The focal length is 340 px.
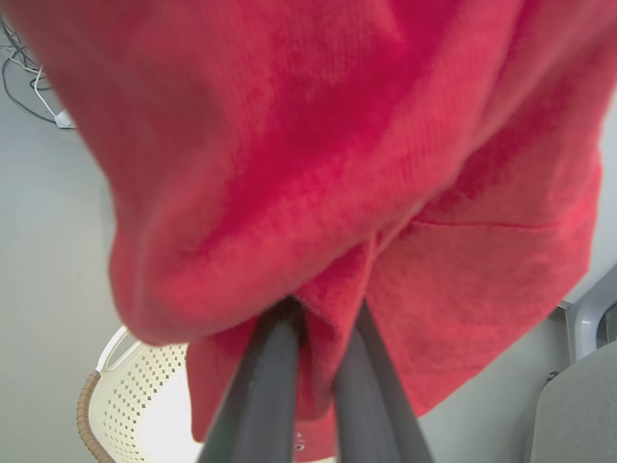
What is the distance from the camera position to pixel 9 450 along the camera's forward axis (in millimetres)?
455

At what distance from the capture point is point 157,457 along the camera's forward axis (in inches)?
17.73

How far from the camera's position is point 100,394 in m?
0.390

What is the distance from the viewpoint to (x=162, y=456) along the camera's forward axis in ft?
1.483

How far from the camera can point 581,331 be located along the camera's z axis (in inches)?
23.09

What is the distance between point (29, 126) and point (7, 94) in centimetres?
26.9

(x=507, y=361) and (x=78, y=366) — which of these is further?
(x=507, y=361)

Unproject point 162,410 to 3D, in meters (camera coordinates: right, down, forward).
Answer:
(-0.215, 0.264, 0.493)

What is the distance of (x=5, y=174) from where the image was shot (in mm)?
863

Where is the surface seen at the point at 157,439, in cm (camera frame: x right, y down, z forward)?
(-21.1, 29.2, 46.7)

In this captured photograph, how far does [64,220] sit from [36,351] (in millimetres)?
324

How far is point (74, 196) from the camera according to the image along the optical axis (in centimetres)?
82.9

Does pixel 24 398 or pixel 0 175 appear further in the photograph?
pixel 0 175

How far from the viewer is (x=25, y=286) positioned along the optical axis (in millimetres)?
641

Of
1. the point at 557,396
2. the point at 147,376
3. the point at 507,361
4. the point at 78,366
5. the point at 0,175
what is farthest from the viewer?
the point at 0,175

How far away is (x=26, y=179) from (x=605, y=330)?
1.350 meters

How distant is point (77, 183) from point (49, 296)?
1.161 feet

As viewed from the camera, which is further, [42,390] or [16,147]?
[16,147]

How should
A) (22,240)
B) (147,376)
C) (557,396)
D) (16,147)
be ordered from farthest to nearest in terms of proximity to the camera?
1. (16,147)
2. (22,240)
3. (147,376)
4. (557,396)

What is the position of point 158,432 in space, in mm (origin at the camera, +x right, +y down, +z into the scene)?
(-213, 285, 473)

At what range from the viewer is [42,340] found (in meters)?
0.571

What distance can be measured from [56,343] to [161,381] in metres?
0.219

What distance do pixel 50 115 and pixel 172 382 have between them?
3.399ft
